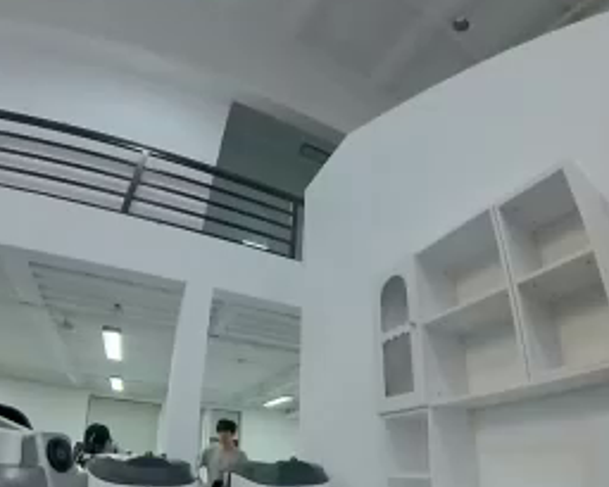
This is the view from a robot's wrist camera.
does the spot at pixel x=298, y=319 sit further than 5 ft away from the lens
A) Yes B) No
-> A
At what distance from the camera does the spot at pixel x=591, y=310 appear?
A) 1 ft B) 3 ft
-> B
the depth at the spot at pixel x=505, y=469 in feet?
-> 3 ft.
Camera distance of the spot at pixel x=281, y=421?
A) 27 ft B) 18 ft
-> B
